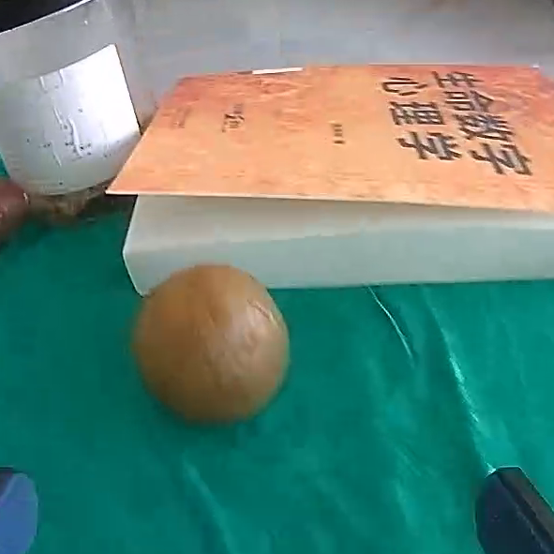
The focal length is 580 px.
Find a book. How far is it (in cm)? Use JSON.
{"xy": [386, 136], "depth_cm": 22.6}
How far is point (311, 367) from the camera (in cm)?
19.6
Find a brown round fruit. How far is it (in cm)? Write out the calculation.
Position in the image: (211, 344)
Opposite edges: (130, 344), (289, 344)
Size in the image = 289 − 130 = 159 px
True size ≈ 4.9 cm
Distance = focal length × true size / size in the image = 580 × 4.9 / 159 = 17.9 cm
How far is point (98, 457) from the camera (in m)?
0.183
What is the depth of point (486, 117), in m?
0.232
